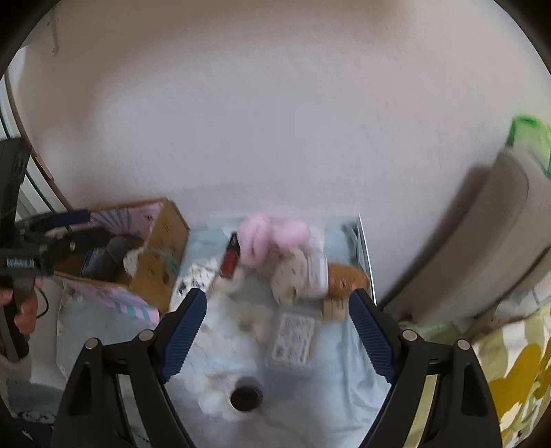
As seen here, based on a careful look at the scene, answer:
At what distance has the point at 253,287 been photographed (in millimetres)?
302

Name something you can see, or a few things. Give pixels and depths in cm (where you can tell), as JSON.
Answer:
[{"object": "brown toy", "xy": [344, 275], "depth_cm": 24.6}, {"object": "flat clear packet", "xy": [292, 341]}, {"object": "small dark round cap", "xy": [246, 396], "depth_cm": 20.3}]

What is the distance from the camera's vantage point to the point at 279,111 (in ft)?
0.66

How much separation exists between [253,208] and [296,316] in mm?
175

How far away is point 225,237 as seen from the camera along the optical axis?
1.209ft

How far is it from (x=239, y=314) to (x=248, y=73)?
0.30 m

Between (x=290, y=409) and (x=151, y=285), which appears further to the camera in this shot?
(x=151, y=285)

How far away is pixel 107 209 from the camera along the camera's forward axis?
1.078 feet

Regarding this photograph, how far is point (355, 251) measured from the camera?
12.26 inches

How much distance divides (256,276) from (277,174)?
151 mm

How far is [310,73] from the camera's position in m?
0.17

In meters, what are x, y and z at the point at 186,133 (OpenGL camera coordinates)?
(-0.121, 0.136, -0.251)

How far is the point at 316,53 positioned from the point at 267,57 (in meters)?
0.05

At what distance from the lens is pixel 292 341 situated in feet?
0.81

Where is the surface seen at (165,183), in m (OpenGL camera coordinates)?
(-0.185, 0.082, -0.317)

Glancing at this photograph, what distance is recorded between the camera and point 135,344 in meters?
0.06

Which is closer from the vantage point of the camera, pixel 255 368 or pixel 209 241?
pixel 255 368

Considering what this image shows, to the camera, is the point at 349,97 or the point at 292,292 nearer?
the point at 349,97
